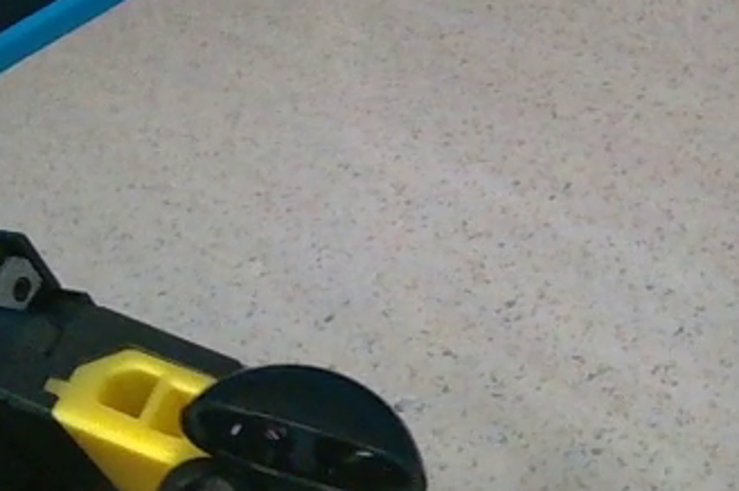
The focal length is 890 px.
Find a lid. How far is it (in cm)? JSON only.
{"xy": [303, 424], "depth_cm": 15.6}
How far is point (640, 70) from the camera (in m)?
0.517
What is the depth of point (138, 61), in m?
0.638
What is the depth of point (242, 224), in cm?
48.5
